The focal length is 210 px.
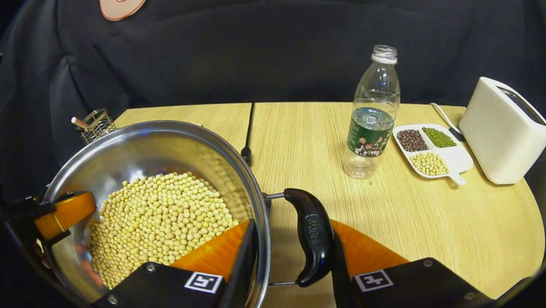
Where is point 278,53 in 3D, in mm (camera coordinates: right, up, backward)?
(11, 285, -470)

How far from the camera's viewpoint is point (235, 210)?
0.589ft

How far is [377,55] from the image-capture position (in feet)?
0.625

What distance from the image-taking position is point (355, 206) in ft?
0.914

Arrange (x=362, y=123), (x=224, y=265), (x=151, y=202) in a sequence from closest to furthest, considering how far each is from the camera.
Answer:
(x=224, y=265) < (x=151, y=202) < (x=362, y=123)

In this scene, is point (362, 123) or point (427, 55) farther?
point (427, 55)

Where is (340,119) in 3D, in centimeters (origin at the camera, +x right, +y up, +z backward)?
(15.0, 8.6, -44.3)

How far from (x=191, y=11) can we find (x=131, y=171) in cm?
46.2

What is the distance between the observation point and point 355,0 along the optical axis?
0.342 m

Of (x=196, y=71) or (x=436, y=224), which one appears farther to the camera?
(x=196, y=71)

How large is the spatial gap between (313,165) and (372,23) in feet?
1.394

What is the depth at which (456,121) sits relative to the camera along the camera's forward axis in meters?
0.384

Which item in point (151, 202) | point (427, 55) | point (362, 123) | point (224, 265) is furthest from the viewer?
point (427, 55)

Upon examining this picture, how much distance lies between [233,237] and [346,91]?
536 millimetres

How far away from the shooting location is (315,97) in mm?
555

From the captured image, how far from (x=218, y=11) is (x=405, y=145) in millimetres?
549

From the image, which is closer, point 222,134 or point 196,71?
point 222,134

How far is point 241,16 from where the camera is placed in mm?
397

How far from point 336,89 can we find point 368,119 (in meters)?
0.334

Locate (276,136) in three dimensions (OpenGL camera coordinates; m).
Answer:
(0.008, 0.038, -0.409)

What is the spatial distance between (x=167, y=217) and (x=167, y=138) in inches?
3.56

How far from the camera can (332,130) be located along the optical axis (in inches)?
16.30

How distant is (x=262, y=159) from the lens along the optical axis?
36.6 cm
